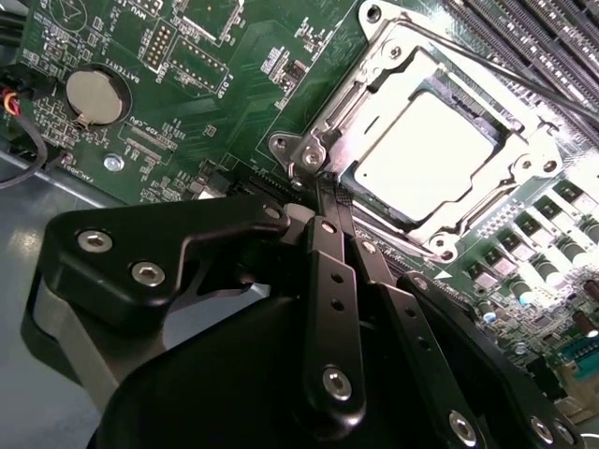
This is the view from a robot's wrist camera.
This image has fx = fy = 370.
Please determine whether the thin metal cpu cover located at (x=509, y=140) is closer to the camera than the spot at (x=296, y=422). no
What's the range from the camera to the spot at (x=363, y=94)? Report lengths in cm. The spot at (x=363, y=94) sits about 13.0 cm away.
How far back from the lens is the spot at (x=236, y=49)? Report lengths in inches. Approximately 5.1 in.
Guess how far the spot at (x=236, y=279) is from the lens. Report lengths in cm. Around 11.2 cm.
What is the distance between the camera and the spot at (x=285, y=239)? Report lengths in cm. Estimated at 11.3 cm.
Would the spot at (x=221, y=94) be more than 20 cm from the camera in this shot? no
